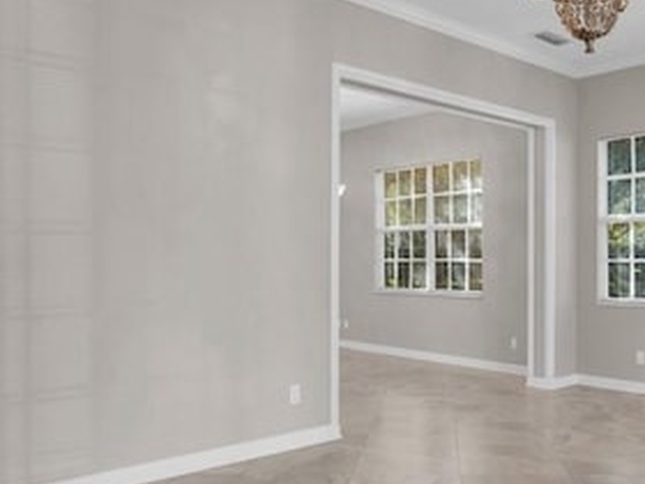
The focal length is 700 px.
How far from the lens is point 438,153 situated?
27.6ft

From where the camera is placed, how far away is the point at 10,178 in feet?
12.1

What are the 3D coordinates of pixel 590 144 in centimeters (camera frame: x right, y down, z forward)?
(263, -96, 657)

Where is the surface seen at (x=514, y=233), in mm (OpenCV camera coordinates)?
(2094, -85, 7377)

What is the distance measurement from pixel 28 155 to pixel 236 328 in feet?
4.75

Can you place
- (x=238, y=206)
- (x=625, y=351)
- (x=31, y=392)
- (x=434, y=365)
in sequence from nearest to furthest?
1. (x=31, y=392)
2. (x=238, y=206)
3. (x=625, y=351)
4. (x=434, y=365)

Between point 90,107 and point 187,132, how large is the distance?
0.53 m

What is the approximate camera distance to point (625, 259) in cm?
633

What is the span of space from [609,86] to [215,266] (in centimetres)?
427

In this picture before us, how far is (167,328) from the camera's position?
4.12m

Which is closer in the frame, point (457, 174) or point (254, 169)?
point (254, 169)

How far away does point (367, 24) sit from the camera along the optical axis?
198 inches

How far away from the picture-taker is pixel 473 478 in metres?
3.81

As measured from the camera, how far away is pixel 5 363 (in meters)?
3.63

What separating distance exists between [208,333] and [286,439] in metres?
0.89

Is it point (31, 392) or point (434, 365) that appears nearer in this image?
point (31, 392)

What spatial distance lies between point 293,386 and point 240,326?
561mm

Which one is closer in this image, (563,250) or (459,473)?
(459,473)

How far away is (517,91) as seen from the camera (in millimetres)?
6123

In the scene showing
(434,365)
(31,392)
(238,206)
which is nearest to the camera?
(31,392)

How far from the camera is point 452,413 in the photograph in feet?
17.9

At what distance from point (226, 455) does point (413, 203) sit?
512cm

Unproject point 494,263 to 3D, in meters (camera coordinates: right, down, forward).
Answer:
(1.92, 0.25, 7.60)
